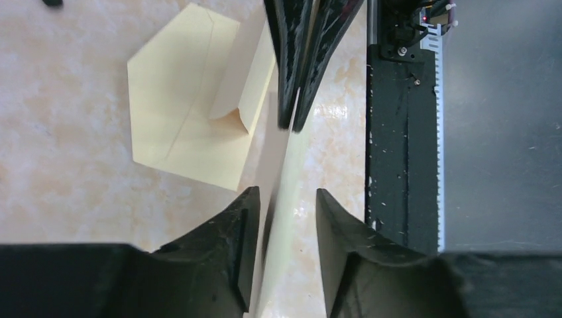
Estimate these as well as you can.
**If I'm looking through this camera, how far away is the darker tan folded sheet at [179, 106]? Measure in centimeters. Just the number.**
35.8

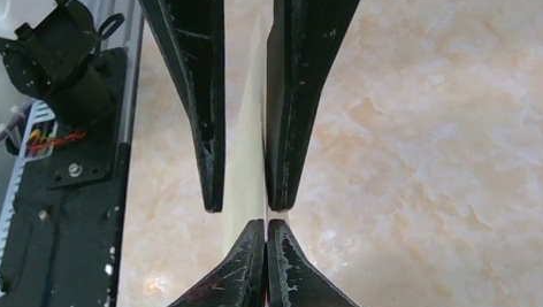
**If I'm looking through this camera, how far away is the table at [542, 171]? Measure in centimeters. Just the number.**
40.6

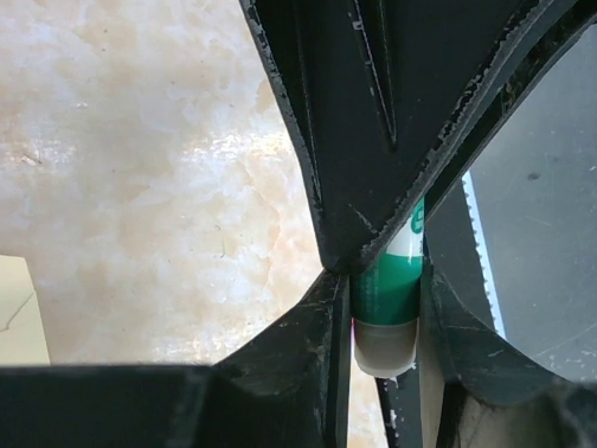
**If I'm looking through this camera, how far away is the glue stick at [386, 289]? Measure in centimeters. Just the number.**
12.8

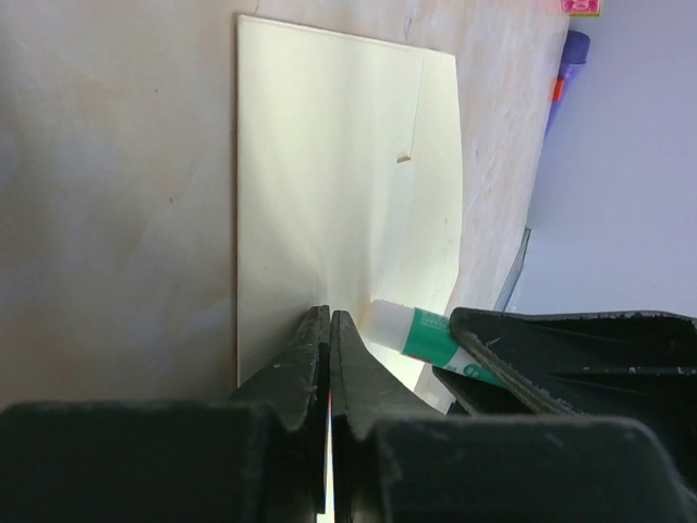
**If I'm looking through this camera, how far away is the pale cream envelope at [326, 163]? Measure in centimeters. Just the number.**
13.4

